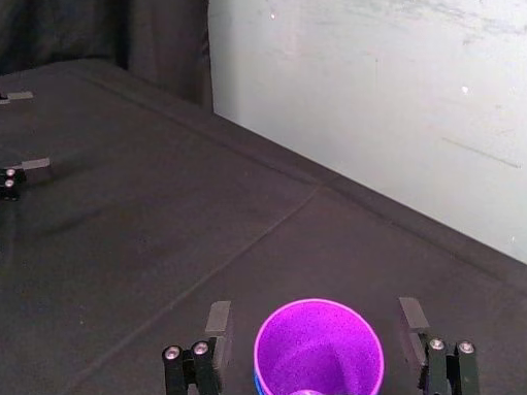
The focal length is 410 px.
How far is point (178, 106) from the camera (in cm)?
61.3
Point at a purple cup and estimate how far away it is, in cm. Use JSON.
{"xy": [318, 348], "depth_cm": 25.4}
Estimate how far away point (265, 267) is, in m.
0.365
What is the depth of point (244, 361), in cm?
29.2
